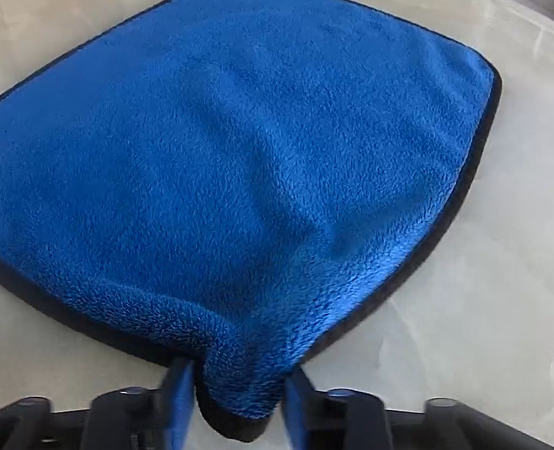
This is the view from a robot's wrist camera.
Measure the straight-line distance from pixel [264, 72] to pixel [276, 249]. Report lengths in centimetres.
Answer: 14.1 centimetres
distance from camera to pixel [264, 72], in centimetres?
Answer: 28.1 centimetres
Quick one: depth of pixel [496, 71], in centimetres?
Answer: 33.0 centimetres
